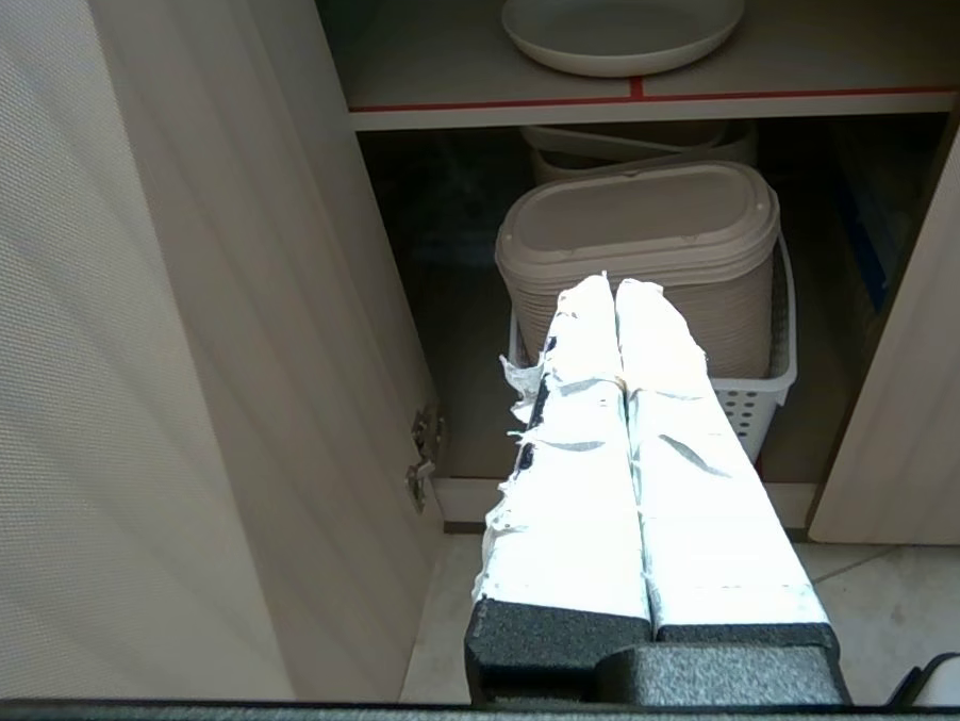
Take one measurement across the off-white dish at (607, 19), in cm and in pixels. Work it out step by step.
Real span ≈ 19.7 cm
Endpoints: (502, 19), (740, 19)
Span in the image = 740 - 502 = 238 px
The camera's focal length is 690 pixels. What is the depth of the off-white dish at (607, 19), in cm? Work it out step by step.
Distance = focal length × real span / span in the image = 690 × 19.7 / 238 = 57.1 cm
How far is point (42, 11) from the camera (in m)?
0.260
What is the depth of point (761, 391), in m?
0.607
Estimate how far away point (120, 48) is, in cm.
29.7
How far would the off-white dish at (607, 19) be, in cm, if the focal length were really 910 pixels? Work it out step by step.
Distance = focal length × real span / span in the image = 910 × 19.7 / 238 = 75.3 cm
